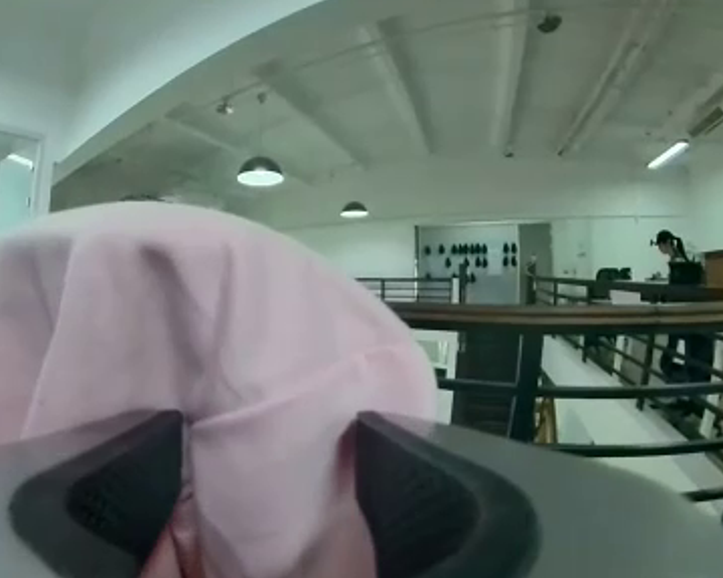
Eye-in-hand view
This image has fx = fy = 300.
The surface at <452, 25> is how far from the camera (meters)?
2.88

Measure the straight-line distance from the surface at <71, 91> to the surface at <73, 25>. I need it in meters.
0.73

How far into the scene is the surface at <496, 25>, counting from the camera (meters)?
2.81

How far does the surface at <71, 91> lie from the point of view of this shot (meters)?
1.75

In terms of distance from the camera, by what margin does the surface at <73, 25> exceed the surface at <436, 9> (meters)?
0.43

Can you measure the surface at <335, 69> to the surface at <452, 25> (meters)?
1.58

